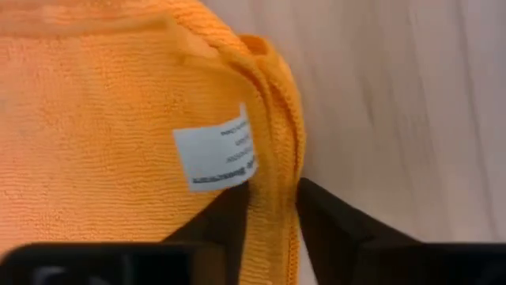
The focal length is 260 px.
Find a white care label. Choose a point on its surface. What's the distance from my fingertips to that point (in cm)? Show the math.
Where the fingertips would meet: at (274, 188), depth ≈ 10.9 cm
White care label: at (215, 147), depth ≈ 9.7 cm
Forward = object depth - fingertip depth = 9.7 - 10.9 = -1.2 cm
Right of the fingertips ≈ -2.4 cm
Down from the fingertips ≈ -1.7 cm
Straight-line distance = √(forward² + right² + down²) = √((-1.2)² + (-2.4)² + (-1.7)²) = 3.2 cm
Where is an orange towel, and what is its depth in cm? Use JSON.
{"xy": [125, 70], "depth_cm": 9.6}
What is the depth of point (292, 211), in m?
0.100
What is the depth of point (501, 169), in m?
0.088
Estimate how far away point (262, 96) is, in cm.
9.2
